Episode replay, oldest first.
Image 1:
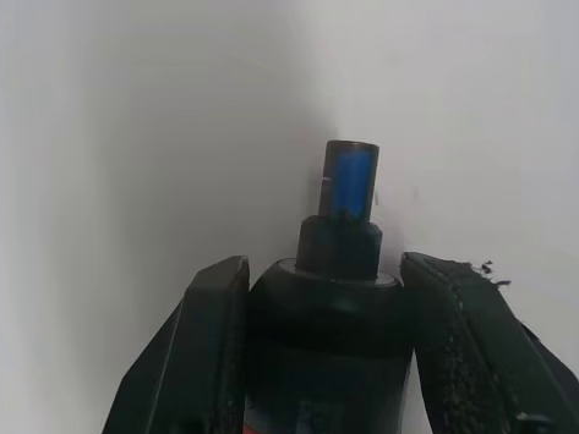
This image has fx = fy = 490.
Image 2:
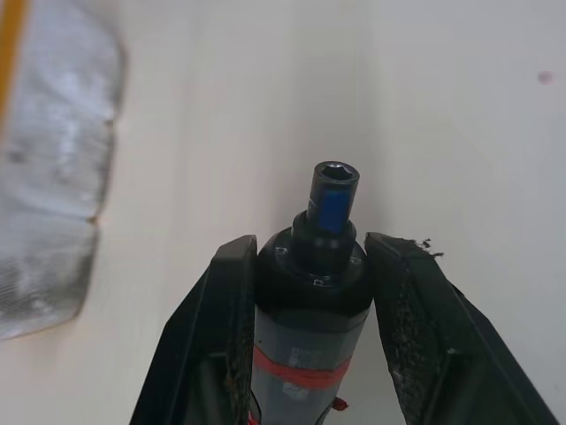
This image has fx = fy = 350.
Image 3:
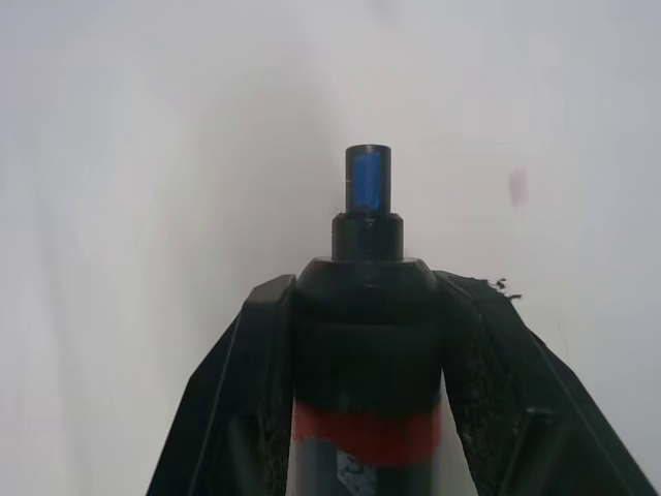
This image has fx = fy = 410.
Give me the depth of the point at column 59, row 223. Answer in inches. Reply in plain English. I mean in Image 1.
I'd say 4.7 in.
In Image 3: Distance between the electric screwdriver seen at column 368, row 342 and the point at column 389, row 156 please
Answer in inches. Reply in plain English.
Looks like 1.5 in.
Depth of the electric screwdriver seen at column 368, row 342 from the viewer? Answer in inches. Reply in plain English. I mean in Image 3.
3.0 in or so.
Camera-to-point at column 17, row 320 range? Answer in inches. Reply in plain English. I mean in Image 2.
About 8.5 in from the camera.
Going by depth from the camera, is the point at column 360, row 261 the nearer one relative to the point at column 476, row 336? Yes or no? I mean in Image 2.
no
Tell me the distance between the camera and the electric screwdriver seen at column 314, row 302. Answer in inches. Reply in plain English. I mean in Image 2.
Maybe 3.2 in.
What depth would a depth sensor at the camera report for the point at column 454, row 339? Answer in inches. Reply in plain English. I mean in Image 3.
Roughly 3.2 in from the viewpoint.
